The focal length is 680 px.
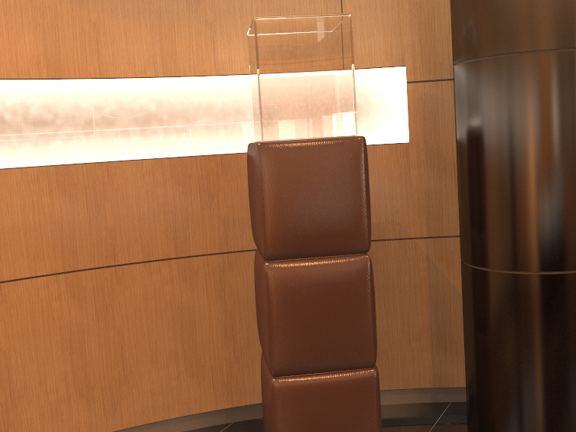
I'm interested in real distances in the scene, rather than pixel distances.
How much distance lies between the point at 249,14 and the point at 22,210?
4.87 feet

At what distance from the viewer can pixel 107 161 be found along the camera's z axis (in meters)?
3.30

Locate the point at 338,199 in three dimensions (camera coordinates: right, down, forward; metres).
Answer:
(0.21, -0.07, 2.76)

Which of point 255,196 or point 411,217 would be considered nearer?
point 255,196

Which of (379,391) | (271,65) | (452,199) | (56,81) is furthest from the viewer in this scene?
(452,199)

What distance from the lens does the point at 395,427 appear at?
11.6ft

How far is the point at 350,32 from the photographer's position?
9.01ft

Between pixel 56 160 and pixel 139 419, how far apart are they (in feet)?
4.47

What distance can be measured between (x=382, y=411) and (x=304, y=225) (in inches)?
58.2

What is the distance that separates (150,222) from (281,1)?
4.36ft

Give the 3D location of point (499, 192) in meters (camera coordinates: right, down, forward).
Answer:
(0.83, -0.09, 2.66)

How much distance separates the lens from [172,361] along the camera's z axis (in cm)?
351

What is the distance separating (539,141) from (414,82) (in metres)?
1.13

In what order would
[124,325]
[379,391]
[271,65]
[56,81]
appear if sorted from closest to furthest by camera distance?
1. [271,65]
2. [379,391]
3. [56,81]
4. [124,325]

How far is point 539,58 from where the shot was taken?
2528mm

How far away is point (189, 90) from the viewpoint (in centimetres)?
342

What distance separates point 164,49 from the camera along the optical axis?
3357 mm

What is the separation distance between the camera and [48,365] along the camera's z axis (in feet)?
10.6

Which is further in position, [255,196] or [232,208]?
[232,208]

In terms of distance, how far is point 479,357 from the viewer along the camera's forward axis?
2.84 meters

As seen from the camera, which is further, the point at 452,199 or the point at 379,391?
the point at 452,199

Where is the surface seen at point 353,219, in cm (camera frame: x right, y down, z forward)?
(27, 2, 279)

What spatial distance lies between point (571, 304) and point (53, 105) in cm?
241
